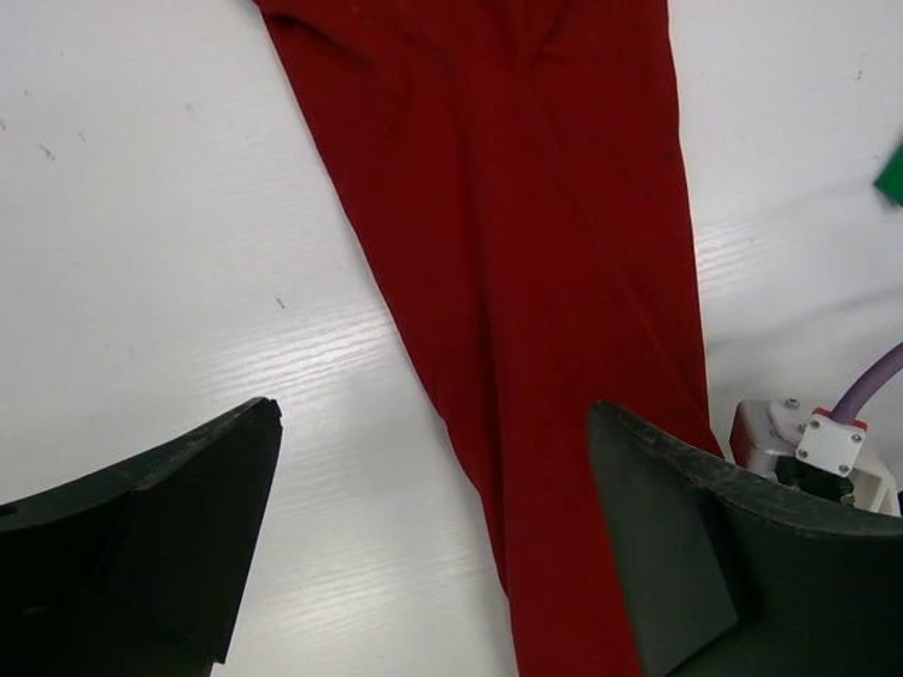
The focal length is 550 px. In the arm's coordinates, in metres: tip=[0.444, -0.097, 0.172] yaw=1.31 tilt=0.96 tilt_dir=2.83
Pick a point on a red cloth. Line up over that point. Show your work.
Red cloth: at (497, 134)
Going straight down, the gripper lands at: (425, 396)
Offset right in the image ≈ 0.039 m
Offset up in the image ≈ 0.139 m
Image right, in the arm's axes = (cos(yaw), sin(yaw)) = (cos(1.31), sin(1.31)) = (0.258, 0.966)
Image up, in the arm's axes = (-sin(yaw), cos(yaw)) = (-0.966, 0.258)
Move = offset right × image right + offset up × image up = 0.039 × (0.258, 0.966) + 0.139 × (-0.966, 0.258) = (-0.124, 0.074) m
Goal = tip + move = (0.444, -0.097) + (-0.124, 0.074) = (0.320, -0.023) m
Length of the move = √((-0.124)² + 0.074²) = 0.144 m
Lined up before the move (within 0.02 m)? 0.144 ≥ 0.02, so no
